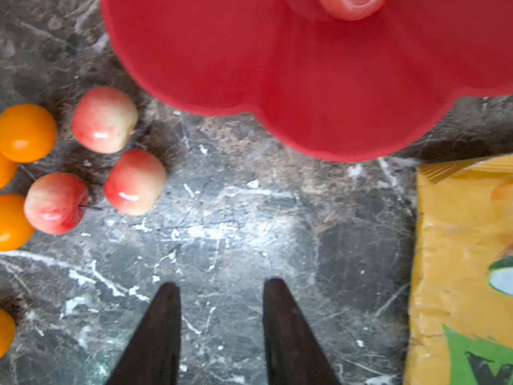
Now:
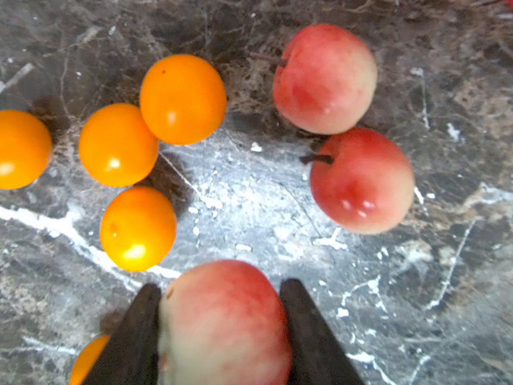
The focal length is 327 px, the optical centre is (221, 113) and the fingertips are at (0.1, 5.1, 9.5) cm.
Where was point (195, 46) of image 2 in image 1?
[42, 97]
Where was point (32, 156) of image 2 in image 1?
out of view
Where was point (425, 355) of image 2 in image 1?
[212, 306]
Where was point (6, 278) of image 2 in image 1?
out of view
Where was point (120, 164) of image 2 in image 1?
out of view
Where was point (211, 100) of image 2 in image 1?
[44, 133]
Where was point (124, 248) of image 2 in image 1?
out of view
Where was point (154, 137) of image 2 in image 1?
[7, 158]
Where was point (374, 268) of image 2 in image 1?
[171, 244]
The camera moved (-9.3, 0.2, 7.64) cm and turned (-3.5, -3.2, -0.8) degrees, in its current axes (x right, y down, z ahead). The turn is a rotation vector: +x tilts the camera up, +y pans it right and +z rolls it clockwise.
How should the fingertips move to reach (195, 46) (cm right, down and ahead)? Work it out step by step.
Same point in image 1: (42, 97)
Lens distortion: small
Corrected for the turn = (42, 97) rotated by (3.5, 3.2, 0.8) degrees = (65, 75)
Parallax in x = 65 − 195 = -130 px
Pixels from centre = 65 − 221 = -156 px
Depth = (focal length × move right − pixels from centre × move ahead) ÷ parallax = (327 × (-9.3) − (-156) × 7.64) ÷ (-130) = (-3041.1 − (-1191.84)) ÷ (-130) = -1849.26 ÷ (-130) = 14.2 cm
Right of the camera ≈ -1.1 cm
Down from the camera ≈ -2.7 cm
Offset = (right, down, depth) − fingertips = (-1.1, -2.7, 14.2) − (0.1, 5.1, 9.5) = (-1.2, -7.8, 4.7) cm
Is that point where the fingertips would close? no
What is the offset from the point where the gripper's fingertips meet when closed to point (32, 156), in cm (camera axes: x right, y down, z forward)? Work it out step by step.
Same point in image 1: out of view, so can't triangulate
Depth by eye ≈ 14.3 cm
Right of the camera ≈ -8.3 cm
Down from the camera ≈ 1.7 cm
Offset = (right, down, depth) − fingertips = (-8.3, 1.7, 14.3) − (0.1, 5.1, 9.5) = (-8.4, -3.4, 4.8) cm
Is that point where the fingertips would close? no
